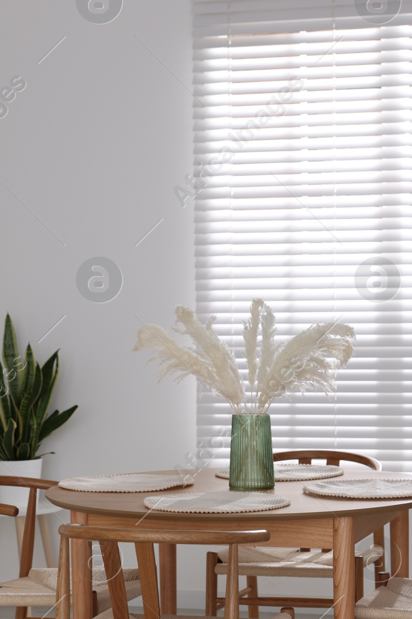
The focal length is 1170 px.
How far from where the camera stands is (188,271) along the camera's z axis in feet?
17.4

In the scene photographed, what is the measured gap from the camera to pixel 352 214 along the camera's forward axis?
16.9 feet

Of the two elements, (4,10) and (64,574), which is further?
(4,10)

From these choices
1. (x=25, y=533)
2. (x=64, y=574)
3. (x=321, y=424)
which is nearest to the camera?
(x=64, y=574)

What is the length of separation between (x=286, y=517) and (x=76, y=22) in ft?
10.6

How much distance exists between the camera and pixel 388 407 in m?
5.07

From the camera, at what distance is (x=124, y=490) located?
333cm

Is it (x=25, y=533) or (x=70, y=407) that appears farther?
(x=70, y=407)

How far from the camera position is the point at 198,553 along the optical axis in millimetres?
5270

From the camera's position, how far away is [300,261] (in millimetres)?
5181

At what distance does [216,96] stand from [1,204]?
1.11 meters

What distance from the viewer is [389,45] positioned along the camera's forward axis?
16.7 feet

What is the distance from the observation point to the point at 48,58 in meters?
5.48

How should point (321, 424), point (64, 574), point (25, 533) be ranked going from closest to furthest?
point (64, 574), point (25, 533), point (321, 424)

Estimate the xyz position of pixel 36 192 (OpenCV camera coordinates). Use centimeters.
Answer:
(-78, -53, 548)

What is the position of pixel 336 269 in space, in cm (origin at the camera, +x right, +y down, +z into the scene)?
(57, -17, 514)

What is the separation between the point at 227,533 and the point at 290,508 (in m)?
0.43

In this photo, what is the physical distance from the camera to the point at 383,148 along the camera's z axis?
5.12 metres

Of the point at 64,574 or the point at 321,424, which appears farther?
the point at 321,424

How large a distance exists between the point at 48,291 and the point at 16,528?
110cm

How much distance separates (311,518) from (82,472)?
8.69ft

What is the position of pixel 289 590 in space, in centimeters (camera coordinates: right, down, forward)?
(37, 124, 509)

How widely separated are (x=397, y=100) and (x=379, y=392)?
1.25 m
